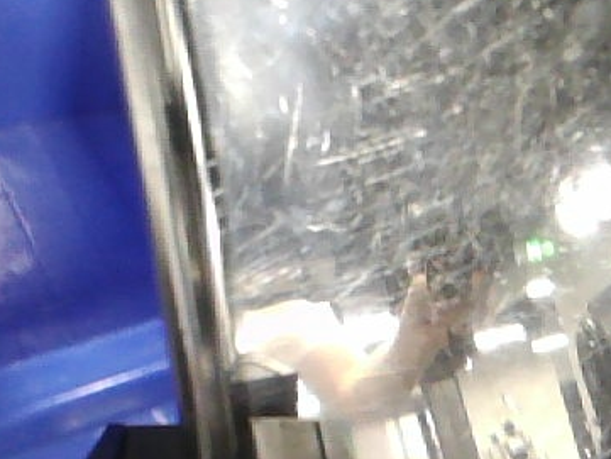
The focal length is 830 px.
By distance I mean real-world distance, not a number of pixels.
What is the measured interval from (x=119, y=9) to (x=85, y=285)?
0.37 m

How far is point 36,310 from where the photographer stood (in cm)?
44.5

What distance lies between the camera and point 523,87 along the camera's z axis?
162mm

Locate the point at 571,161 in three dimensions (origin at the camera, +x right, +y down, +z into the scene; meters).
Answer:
(0.052, -0.013, 0.174)

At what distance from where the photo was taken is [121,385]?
0.24 metres

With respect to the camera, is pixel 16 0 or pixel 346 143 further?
pixel 16 0

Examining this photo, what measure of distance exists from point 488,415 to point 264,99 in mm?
86

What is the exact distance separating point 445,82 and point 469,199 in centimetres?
2.2

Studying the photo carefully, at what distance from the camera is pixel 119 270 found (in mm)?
481

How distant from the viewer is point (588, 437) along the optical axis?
197mm

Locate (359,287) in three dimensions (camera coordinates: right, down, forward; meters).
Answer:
(0.009, 0.010, 0.143)

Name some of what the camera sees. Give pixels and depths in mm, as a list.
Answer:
- silver tray [429,171]: 153 mm

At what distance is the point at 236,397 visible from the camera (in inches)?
4.41

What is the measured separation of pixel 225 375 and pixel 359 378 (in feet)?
0.12

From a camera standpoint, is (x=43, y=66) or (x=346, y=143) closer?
(x=346, y=143)

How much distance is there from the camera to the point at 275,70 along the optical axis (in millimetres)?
129

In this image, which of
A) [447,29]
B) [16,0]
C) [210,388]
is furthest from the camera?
[16,0]

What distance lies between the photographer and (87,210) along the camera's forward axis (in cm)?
49.7
